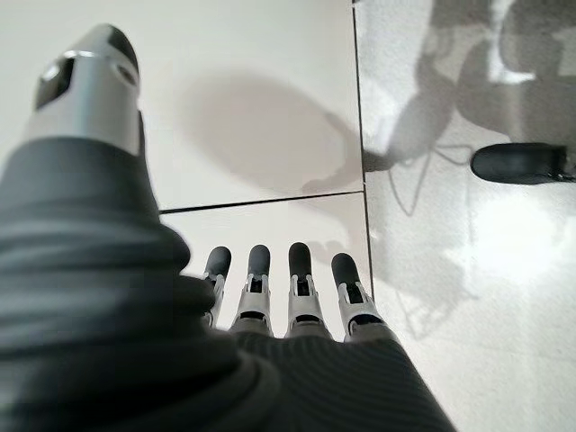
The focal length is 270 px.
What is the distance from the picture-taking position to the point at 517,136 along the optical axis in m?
0.51

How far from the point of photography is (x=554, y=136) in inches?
18.35

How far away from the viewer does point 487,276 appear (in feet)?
1.78

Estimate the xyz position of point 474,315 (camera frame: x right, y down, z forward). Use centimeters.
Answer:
(43.9, 20.0, 55.6)

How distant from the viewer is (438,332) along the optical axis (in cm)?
60.1

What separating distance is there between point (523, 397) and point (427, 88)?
2.177ft

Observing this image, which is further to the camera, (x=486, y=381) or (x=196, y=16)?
(x=486, y=381)

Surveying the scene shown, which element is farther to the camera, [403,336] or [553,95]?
[403,336]

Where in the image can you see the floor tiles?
(271, 118)

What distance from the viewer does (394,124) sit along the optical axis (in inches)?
25.93

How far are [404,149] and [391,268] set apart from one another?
293mm

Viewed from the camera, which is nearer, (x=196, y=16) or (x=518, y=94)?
(x=196, y=16)

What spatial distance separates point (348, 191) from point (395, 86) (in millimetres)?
308

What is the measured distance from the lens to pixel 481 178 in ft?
1.77

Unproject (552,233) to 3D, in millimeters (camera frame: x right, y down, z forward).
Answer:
(521, 25, 475)

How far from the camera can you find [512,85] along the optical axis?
0.51 meters

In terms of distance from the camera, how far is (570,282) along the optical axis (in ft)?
1.50

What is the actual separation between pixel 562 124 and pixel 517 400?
0.53 m
